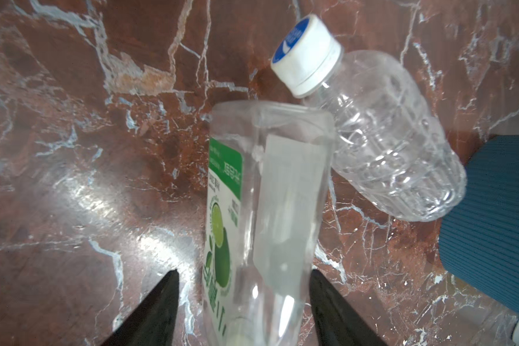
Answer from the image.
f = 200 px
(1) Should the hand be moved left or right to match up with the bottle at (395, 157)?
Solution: right
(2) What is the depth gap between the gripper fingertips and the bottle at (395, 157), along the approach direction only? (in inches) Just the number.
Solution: 1.5
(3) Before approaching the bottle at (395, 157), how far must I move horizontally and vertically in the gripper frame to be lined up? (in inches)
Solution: right: 3.4; up: 1.7
